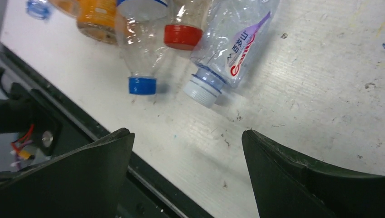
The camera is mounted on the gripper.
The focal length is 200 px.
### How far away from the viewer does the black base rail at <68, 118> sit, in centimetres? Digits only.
34.5

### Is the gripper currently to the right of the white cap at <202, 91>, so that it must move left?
no

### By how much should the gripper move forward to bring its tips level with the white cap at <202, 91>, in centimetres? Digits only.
4.6

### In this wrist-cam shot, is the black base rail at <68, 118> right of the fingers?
no

